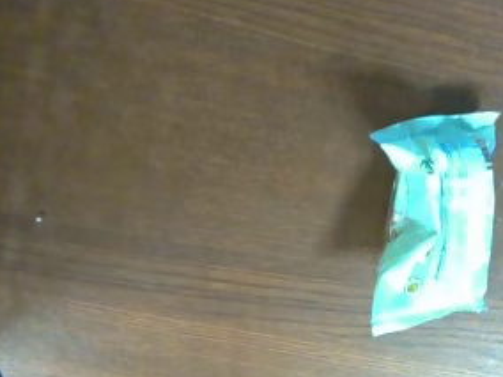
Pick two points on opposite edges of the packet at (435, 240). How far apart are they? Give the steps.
Actual size ≈ 11.3 cm
Endpoints: (435, 115), (435, 317)
Size in the image = 317 - 115 = 202 px
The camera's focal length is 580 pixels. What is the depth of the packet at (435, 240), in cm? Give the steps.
Depth = focal length × actual size / size in the image = 580 × 11.3 / 202 = 32.4 cm
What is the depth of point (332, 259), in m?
0.355
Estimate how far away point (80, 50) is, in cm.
32.7
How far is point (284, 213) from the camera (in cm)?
34.8
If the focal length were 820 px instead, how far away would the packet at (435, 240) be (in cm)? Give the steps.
Depth = focal length × actual size / size in the image = 820 × 11.3 / 202 = 45.9 cm
